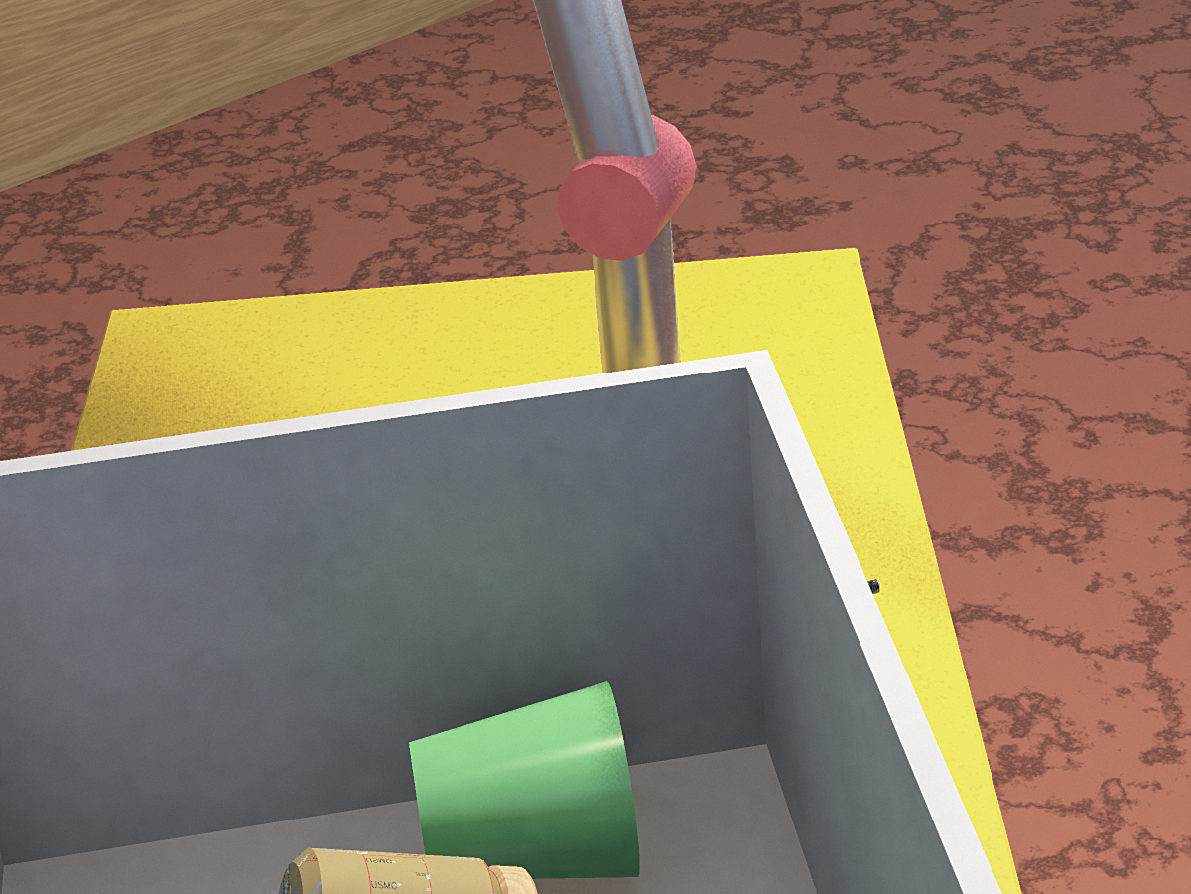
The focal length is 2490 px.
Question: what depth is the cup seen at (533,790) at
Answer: Roughly 110.7 cm from the viewpoint.

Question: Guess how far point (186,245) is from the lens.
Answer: Roughly 337.1 cm.

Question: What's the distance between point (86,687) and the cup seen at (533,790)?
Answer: Around 21.8 cm.

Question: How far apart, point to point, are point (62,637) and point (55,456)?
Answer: 9.1 cm

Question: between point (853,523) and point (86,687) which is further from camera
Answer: Point (853,523), it's more distant.

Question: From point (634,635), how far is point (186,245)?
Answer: My estimate is 228.7 cm.

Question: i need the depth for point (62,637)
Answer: I'd estimate 113.8 cm.

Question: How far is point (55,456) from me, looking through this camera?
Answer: The camera is 110.0 cm from point (55,456).

